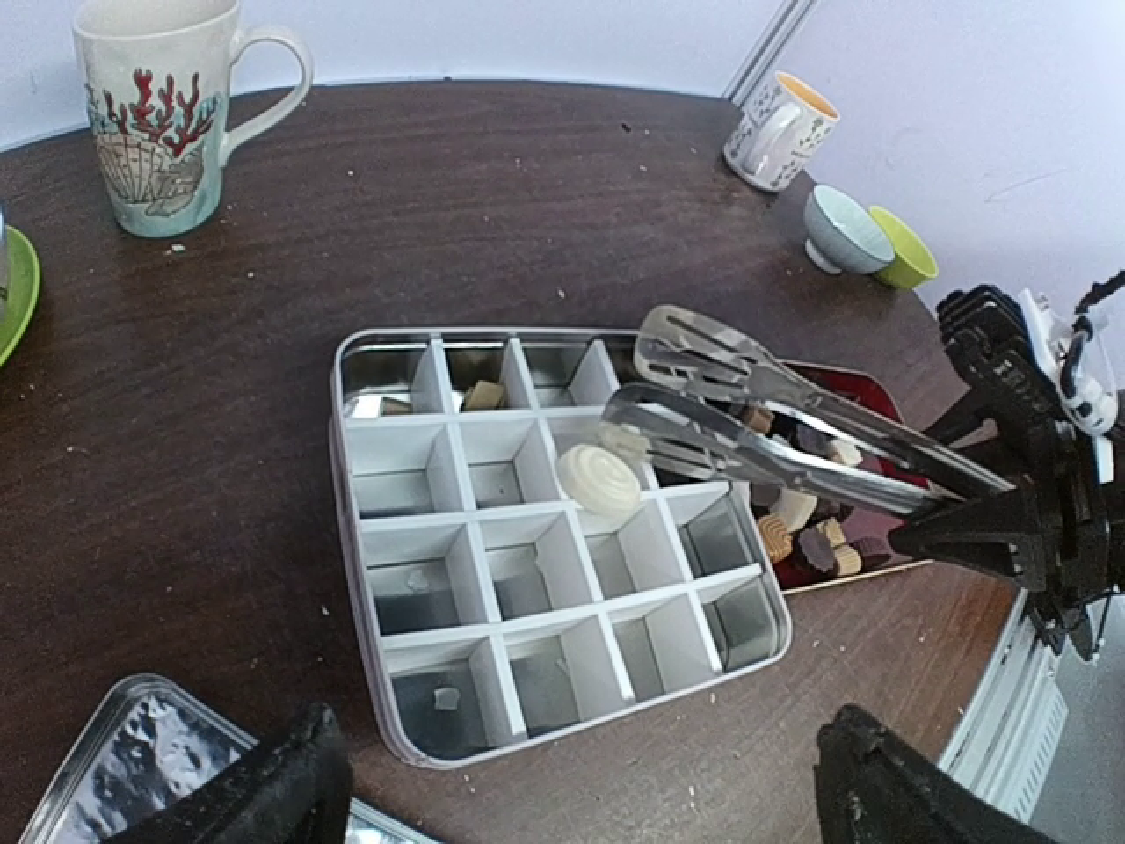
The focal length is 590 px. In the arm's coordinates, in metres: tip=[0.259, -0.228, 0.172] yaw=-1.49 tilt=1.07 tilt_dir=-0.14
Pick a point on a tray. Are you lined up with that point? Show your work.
Tray: at (524, 619)
Spot straight below the gripper: (464, 765)
Error right in the picture: about 0.020 m
Error up in the picture: about 0.057 m
Picture right, in the arm's axes = (cos(yaw), sin(yaw)) = (cos(-1.49), sin(-1.49)) = (0.081, -0.997)
Picture up, in the arm's axes = (-sin(yaw), cos(yaw)) = (0.997, 0.081)
Move = error right * picture right + error up * picture up = 0.020 * (0.081, -0.997) + 0.057 * (0.997, 0.081) = (0.058, -0.015) m
New position = tip + move = (0.259, -0.228) + (0.058, -0.015) = (0.317, -0.243) m
Distance to move = sqrt(0.058^2 + (-0.015)^2) = 0.060 m
Lined up (within 0.02 m)? 0.060 >= 0.02, so no
